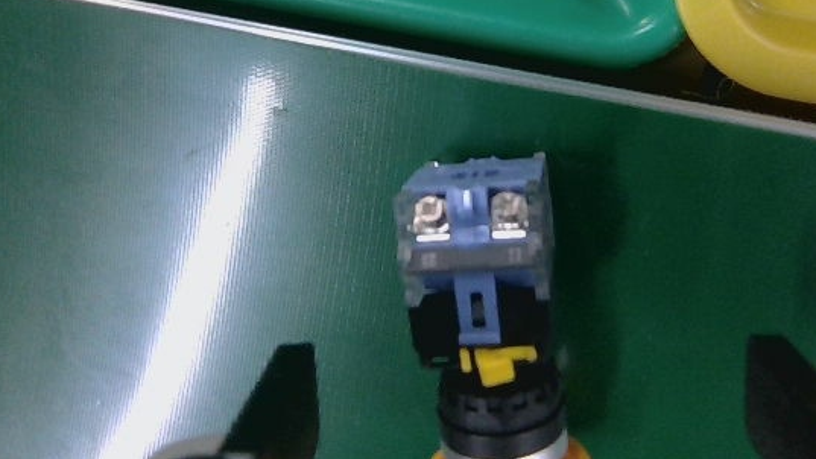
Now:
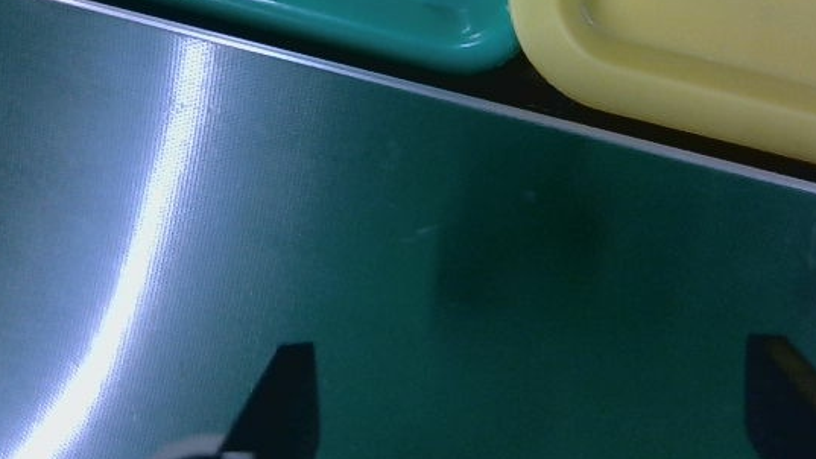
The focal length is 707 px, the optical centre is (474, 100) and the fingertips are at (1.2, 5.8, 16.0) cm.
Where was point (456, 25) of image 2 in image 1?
[614, 14]
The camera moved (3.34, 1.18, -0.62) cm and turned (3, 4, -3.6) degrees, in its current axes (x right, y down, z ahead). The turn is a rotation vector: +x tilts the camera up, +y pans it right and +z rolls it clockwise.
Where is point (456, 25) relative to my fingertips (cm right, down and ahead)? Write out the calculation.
Same point in image 1: (614, 14)
Lens distortion: small
With the camera's turn undone = (614, 14) rotated by (-3, -4, 3.6) degrees = (567, 59)
Disparity in x = 567 - 456 = 111 px
Pixels from centre = 567 - 474 = 93 px
Depth = (focal length · move right - pixels from centre · move ahead) / disparity = (707 · 3.34 - 93 · (-0.62)) / 111 = (2361.38 - (-57.66)) / 111 = 2419.04 / 111 = 21.8 cm
Right of the camera = (x - centre x) · depth / focal length = (456 - 474) · 21.8 / 707 = -0.6 cm
Down from the camera = (y - centre y) · depth / focal length = (25 - 100) · 21.8 / 707 = -2.3 cm
From the fingertips = (right, down, depth) - fingertips = (-0.6, -2.3, 21.8) - (1.2, 5.8, 16.0) = (-1.8, -8.1, 5.8) cm
Is that point where the fingertips would close? no
